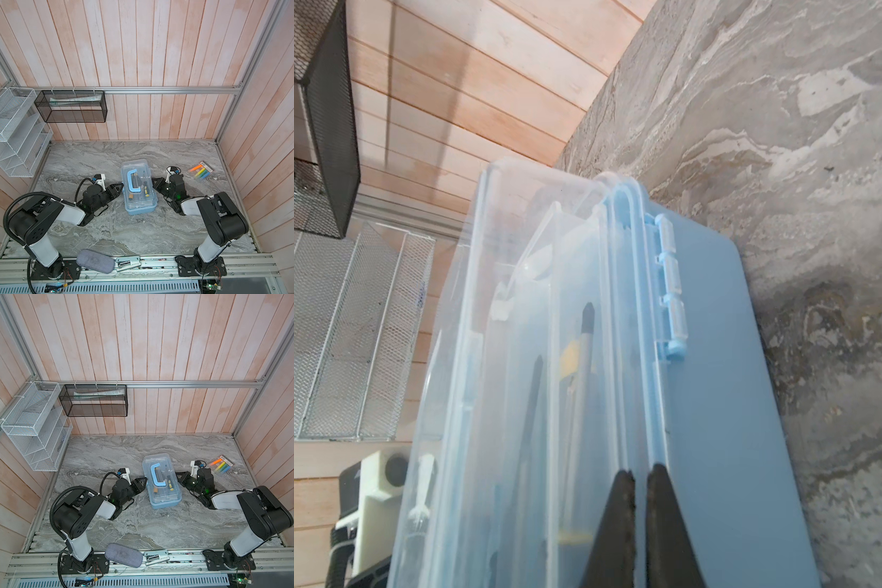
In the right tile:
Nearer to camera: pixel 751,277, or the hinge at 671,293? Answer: the hinge at 671,293
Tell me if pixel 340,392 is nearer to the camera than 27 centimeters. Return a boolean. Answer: false
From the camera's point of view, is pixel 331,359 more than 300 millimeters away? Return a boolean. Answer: true
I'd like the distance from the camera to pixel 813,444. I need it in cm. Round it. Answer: around 13 centimeters
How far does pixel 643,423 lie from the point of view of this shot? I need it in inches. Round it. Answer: around 4 inches
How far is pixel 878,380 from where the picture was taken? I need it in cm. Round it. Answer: around 11 centimeters
